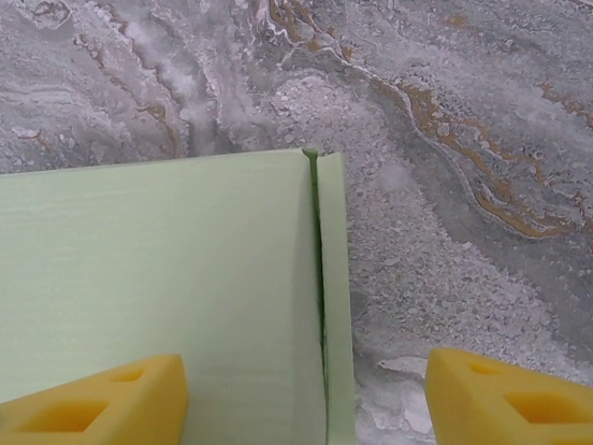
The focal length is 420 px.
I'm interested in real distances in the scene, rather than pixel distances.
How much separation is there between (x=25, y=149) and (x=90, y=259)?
0.125 metres

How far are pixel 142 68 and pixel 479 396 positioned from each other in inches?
7.82

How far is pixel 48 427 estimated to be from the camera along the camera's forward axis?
0.071 m

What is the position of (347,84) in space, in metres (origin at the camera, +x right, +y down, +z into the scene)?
(0.022, -0.061, 0.182)

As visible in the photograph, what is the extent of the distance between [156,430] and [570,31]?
0.665 feet

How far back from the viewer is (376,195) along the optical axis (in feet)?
0.566

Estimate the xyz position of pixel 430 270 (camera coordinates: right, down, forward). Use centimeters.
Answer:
(5.3, 1.9, 16.4)

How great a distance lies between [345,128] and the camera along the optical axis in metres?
0.179

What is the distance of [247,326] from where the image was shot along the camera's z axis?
104mm

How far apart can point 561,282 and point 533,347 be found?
2.7 centimetres

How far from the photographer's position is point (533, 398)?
0.234 feet

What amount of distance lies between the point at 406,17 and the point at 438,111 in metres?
0.046

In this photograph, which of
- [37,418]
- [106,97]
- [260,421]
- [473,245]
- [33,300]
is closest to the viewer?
[37,418]

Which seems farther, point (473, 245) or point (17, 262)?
point (473, 245)

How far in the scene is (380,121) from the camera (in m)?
0.177

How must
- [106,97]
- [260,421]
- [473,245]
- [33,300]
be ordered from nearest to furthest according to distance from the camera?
[260,421]
[33,300]
[473,245]
[106,97]

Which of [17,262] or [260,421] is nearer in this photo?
[260,421]

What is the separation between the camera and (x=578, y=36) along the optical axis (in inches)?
6.58

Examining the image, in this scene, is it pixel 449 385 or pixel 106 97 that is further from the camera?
pixel 106 97

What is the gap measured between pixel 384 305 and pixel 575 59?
0.126m

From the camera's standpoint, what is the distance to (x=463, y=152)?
0.169 meters

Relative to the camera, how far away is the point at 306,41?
189mm

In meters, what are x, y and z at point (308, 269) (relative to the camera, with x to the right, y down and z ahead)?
(0.004, 0.014, 0.126)
